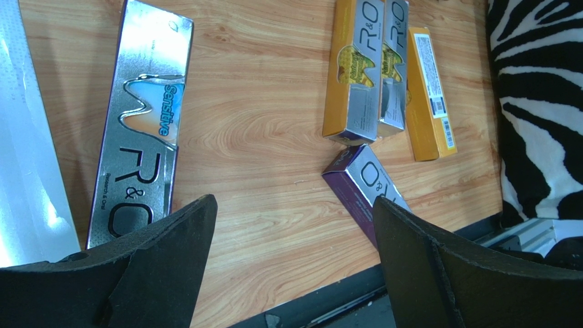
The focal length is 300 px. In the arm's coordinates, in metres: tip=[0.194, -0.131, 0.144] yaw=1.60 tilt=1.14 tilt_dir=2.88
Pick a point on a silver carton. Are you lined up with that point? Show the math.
Silver carton: pixel (140, 130)
Spot straight below the gripper: (212, 210)
Gap right in the picture: about -0.066 m
Gap up in the picture: about 0.054 m
Picture right, in the arm's axes = (cos(yaw), sin(yaw)) = (cos(1.60), sin(1.60)) = (-0.029, 1.000)
Picture up, in the arm's axes = (-sin(yaw), cos(yaw)) = (-1.000, -0.029)
Move = gap right * picture right + gap up * picture up = -0.066 * (-0.029, 1.000) + 0.054 * (-1.000, -0.029) = (-0.052, -0.068) m
Target = tip + move = (0.194, -0.131) + (-0.052, -0.068) = (0.142, -0.199) m
Distance to move = sqrt((-0.052)^2 + (-0.068)^2) = 0.086 m
Lined up (within 0.02 m)? 0.086 >= 0.02, so no
